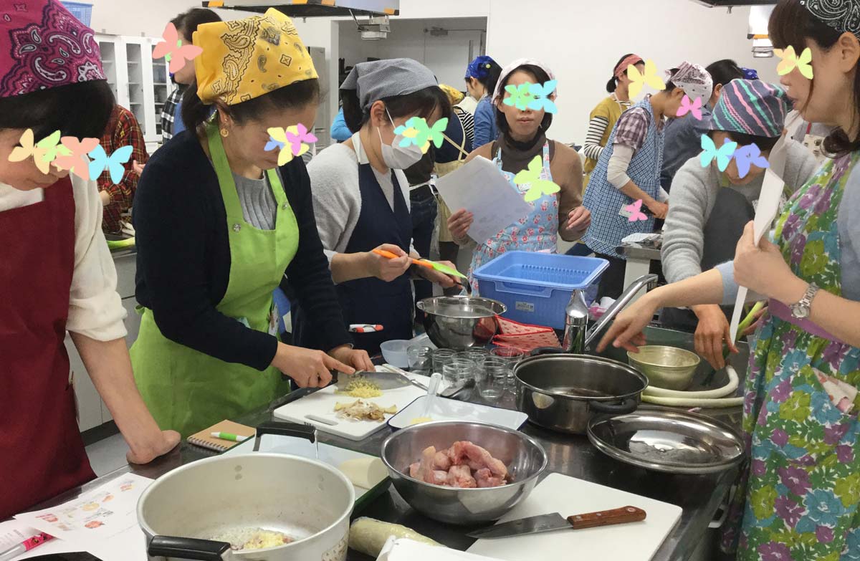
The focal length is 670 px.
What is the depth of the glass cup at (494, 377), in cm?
169.5
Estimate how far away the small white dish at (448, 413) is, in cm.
149.4
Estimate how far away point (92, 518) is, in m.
1.05
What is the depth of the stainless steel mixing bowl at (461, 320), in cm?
192.0
